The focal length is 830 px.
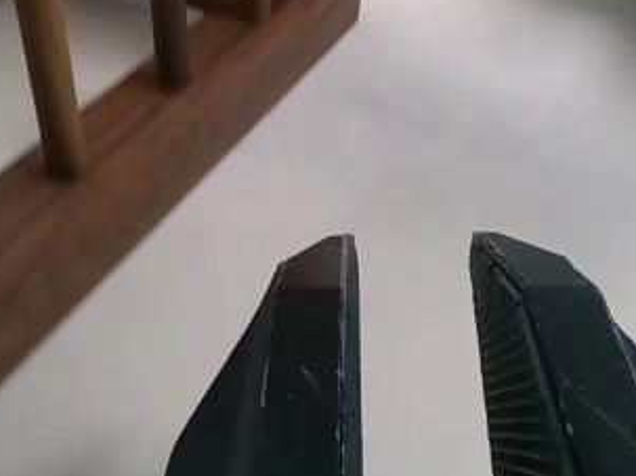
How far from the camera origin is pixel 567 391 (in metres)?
0.067

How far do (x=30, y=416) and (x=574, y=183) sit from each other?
5.34 inches

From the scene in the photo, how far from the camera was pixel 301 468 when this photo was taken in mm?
62

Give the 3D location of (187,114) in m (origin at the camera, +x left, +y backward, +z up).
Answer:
(0.029, -0.188, 0.028)

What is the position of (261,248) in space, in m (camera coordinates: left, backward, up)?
(0.012, -0.183, -0.002)

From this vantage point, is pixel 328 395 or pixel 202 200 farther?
pixel 202 200

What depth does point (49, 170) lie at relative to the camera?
6.55 inches

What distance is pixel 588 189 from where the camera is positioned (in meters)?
0.204

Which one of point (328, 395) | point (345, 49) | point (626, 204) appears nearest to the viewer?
point (328, 395)

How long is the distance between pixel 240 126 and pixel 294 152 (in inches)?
0.59

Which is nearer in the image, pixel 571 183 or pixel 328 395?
pixel 328 395

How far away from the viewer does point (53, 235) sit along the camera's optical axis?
158mm

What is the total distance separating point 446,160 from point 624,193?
45 mm

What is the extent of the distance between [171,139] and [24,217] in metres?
0.038

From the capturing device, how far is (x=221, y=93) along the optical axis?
0.197m

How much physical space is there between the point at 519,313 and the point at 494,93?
0.544ft

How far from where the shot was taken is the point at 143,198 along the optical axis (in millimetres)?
179

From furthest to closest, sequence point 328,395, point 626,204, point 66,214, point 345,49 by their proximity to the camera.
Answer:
point 345,49
point 626,204
point 66,214
point 328,395

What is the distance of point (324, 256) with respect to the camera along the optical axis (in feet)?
0.295

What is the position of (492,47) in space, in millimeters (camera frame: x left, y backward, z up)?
(-53, -250, 59)

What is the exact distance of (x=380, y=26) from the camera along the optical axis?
0.254 meters

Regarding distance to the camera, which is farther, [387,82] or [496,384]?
[387,82]
